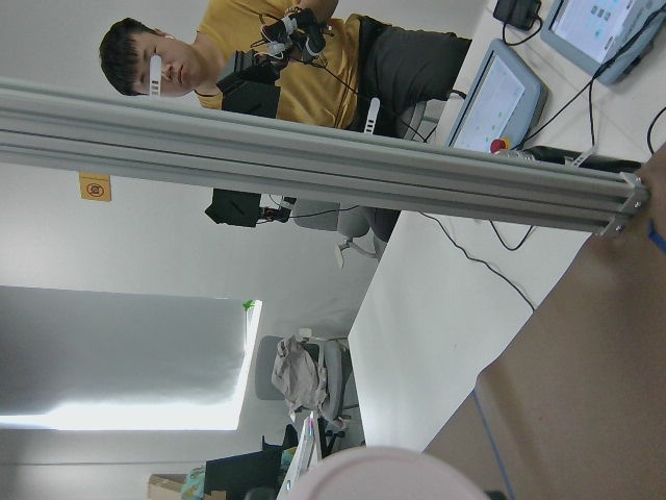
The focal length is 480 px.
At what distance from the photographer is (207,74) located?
4.833 ft

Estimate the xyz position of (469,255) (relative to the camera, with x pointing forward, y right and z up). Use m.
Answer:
(1.043, 0.294, -0.016)

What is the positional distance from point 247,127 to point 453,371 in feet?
2.739

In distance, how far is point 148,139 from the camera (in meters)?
0.387

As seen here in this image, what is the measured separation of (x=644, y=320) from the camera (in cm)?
50.2

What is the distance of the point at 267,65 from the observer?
104.0 centimetres

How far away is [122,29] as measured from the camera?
1364 mm

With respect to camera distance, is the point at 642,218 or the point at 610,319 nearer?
the point at 642,218

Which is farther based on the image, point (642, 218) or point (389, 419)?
point (389, 419)

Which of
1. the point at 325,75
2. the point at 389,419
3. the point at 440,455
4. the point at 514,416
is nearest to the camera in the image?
the point at 514,416

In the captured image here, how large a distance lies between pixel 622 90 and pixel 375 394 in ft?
3.608

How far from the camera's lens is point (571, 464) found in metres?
0.581

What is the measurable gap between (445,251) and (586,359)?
0.588m

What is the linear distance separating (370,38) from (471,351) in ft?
3.258

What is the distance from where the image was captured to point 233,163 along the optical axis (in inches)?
16.17

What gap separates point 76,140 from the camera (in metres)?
0.380

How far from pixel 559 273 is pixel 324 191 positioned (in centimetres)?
50.7

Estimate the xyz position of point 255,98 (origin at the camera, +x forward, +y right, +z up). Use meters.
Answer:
(1.034, -0.169, 0.322)

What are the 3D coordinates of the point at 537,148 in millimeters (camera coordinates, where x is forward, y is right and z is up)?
(573, 242, 119)

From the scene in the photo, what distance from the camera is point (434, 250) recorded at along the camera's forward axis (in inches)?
47.53

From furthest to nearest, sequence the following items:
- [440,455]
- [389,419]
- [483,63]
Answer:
[389,419]
[483,63]
[440,455]

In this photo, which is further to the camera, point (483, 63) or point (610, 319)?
point (483, 63)

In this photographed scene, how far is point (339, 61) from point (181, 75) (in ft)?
1.541
